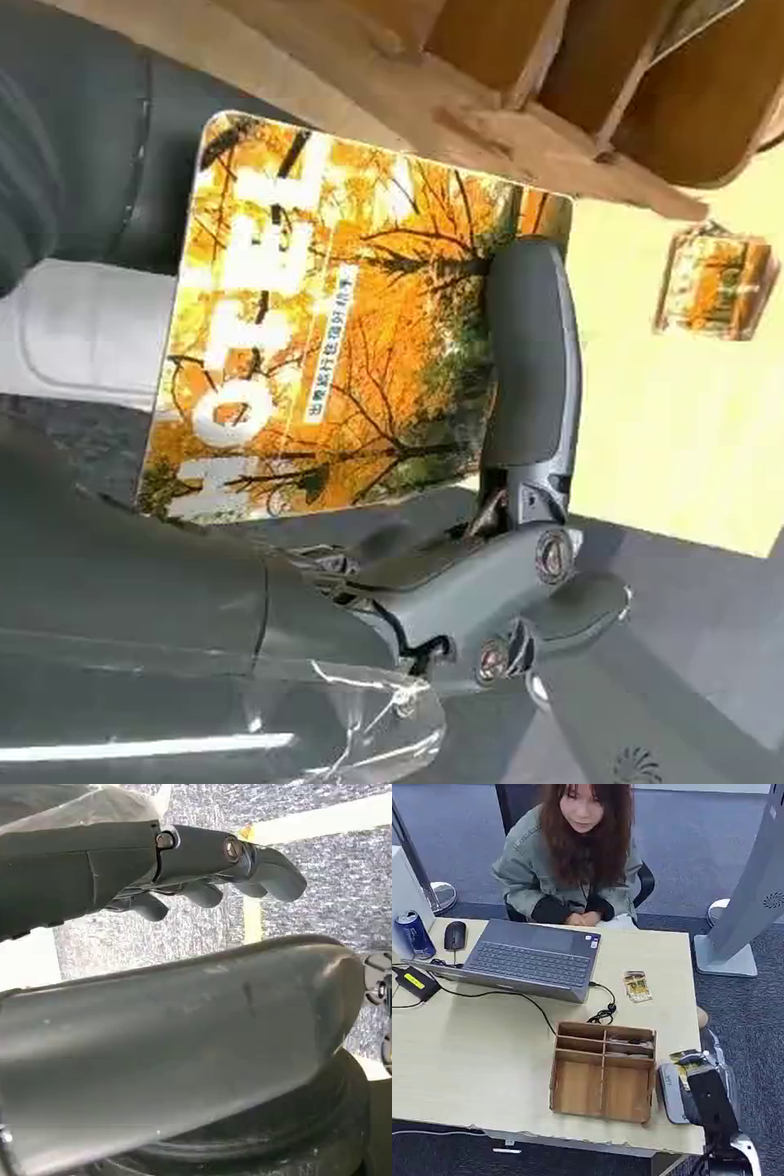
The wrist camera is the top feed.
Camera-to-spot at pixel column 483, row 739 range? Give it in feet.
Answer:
Roughly 5.7 ft.
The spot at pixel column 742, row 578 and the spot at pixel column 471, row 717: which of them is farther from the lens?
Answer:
The spot at pixel column 742, row 578 is more distant.
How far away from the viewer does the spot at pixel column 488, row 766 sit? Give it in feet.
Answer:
About 5.8 ft.
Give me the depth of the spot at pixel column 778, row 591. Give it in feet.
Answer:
Looks like 7.3 ft.
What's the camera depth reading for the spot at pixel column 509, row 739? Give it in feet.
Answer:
The camera is 5.8 ft from the spot at pixel column 509, row 739.
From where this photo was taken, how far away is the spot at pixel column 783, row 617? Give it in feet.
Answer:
Around 7.6 ft.
